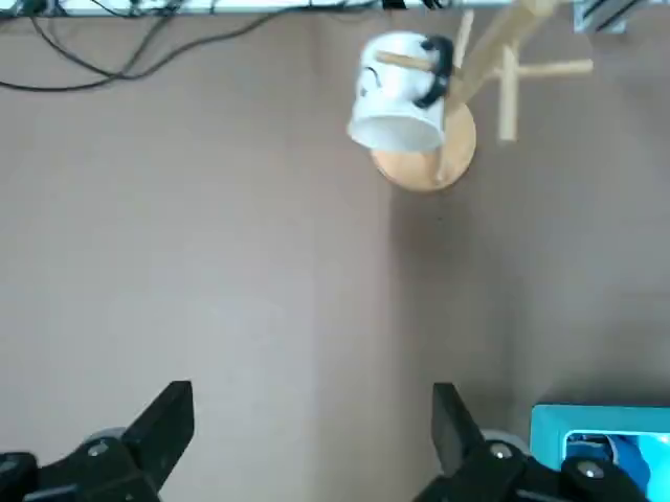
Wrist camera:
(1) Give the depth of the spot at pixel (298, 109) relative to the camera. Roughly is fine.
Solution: Around 58cm.
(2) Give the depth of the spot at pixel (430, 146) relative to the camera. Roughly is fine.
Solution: Around 43cm.
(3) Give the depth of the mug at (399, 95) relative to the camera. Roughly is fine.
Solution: Around 37cm.
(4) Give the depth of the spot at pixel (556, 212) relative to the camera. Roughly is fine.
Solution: Around 59cm.
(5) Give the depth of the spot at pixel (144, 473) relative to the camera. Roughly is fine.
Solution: Around 11cm.
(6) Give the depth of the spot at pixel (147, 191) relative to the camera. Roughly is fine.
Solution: Around 58cm.
